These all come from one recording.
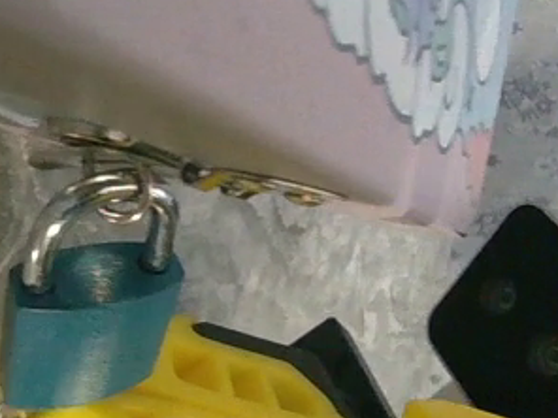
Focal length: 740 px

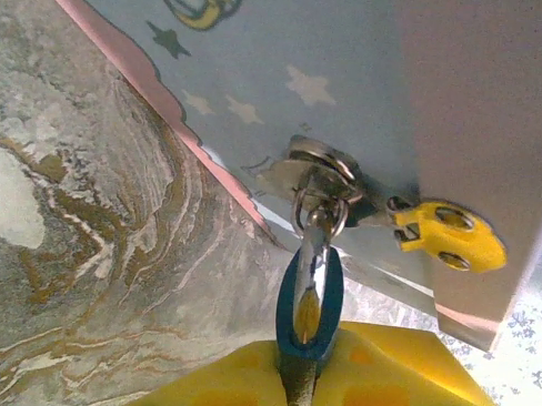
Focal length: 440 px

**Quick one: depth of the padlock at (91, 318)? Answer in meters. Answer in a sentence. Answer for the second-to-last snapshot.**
The padlock at (91, 318) appears at a camera distance of 0.106 m.

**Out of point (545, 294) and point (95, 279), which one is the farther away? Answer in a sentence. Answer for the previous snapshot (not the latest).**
In terms of distance to the camera, between point (545, 294) and point (95, 279) the larger belongs to point (545, 294).

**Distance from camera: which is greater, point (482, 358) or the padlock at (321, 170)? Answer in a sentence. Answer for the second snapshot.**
In terms of distance to the camera, between point (482, 358) and the padlock at (321, 170) the larger belongs to point (482, 358).

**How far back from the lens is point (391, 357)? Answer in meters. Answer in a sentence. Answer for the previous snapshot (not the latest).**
The depth of point (391, 357) is 0.483 m.

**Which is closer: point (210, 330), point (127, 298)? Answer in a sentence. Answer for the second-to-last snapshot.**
Looking at point (210, 330) and point (127, 298), the camera sits closer to point (127, 298).

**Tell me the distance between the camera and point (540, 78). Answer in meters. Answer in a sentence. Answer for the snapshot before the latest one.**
From where the picture was taken, point (540, 78) is about 0.658 m away.

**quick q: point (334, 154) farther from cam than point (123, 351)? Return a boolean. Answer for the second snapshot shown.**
False

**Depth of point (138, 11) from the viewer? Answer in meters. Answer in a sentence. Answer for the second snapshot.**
From the lens, point (138, 11) is about 0.063 m away.

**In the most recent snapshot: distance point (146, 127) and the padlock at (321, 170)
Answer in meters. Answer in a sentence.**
Measured point to point, point (146, 127) and the padlock at (321, 170) are 0.039 m apart.

